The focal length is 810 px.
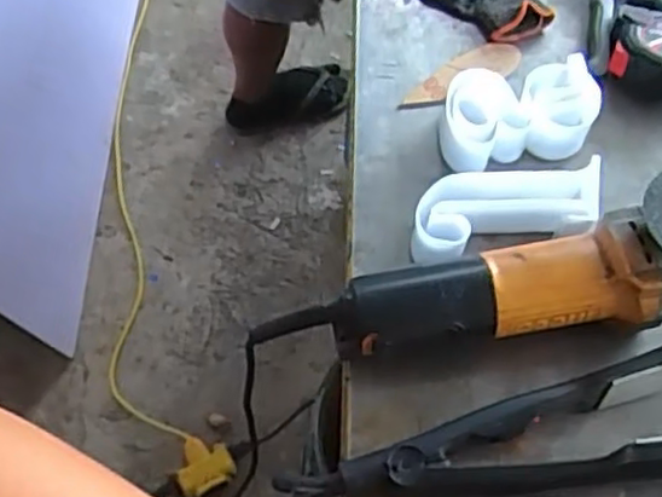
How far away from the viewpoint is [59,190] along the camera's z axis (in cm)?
133.5

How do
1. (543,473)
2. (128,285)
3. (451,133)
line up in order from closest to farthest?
1. (543,473)
2. (451,133)
3. (128,285)

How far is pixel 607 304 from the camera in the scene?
52.0 cm

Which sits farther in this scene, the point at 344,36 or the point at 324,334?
the point at 344,36

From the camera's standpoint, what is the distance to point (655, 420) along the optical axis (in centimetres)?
53.9

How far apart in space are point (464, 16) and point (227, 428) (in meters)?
0.779

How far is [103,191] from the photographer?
1481mm

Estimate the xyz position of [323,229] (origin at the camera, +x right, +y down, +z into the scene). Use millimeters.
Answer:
(-13, -36, 1462)

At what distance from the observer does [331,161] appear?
1.539 m

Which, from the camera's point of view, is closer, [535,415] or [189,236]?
[535,415]

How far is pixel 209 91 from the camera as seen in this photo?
1604mm

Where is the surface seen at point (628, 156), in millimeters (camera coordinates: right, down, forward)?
(246, -76, 658)

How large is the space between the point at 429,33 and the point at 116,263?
0.859m

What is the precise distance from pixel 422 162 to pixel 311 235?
0.833 m

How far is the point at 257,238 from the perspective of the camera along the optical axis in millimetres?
1446

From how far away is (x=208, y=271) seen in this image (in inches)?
55.28

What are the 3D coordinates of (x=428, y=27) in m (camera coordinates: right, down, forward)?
(0.087, -0.198, 0.713)

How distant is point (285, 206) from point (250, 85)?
0.227 metres

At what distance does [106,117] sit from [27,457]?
1271mm

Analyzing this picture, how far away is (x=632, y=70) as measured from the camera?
67.3 cm

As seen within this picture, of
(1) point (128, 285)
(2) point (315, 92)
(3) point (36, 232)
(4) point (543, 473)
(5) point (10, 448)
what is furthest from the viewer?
(2) point (315, 92)

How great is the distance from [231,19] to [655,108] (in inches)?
30.65

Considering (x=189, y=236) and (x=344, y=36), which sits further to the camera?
(x=344, y=36)
